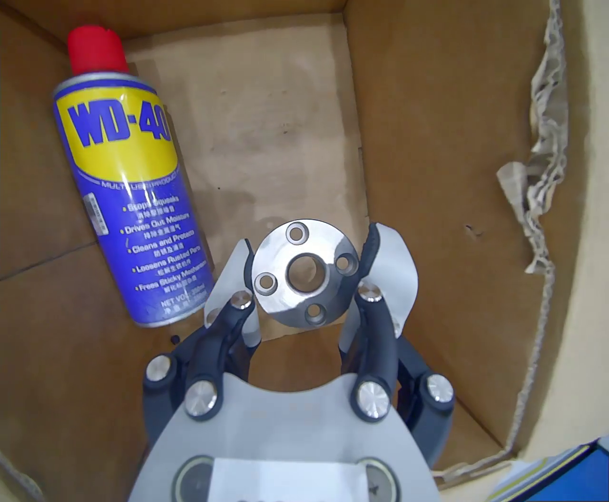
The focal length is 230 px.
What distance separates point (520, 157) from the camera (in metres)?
0.080

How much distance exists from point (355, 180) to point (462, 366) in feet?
0.547

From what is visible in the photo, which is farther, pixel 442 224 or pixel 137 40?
pixel 137 40

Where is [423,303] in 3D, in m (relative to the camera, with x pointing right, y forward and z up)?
(0.099, 0.169, -0.046)

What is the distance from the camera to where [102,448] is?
117 mm

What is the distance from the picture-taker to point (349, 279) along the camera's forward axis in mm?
103

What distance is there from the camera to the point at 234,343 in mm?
79

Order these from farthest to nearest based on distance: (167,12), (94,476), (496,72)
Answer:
(167,12) > (94,476) > (496,72)

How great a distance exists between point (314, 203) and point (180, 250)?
0.121 metres

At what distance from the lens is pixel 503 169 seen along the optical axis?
0.275 feet

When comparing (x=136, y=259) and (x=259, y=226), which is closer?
(x=136, y=259)

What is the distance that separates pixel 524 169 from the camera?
0.258ft

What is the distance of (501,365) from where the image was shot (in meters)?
0.108

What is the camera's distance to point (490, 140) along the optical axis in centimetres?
9.0

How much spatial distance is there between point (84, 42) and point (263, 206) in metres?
0.158

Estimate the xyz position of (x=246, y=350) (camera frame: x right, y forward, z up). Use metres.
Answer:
(-0.019, 0.088, -0.042)

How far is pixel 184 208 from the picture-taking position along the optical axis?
0.525ft

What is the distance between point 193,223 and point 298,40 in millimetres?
173

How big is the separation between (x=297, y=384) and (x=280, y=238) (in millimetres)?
140

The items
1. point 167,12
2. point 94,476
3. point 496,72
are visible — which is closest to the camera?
point 496,72

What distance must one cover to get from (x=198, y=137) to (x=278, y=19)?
116mm

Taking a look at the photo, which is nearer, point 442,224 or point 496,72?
point 496,72

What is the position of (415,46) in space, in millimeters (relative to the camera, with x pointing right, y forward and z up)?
(67, 116, 108)
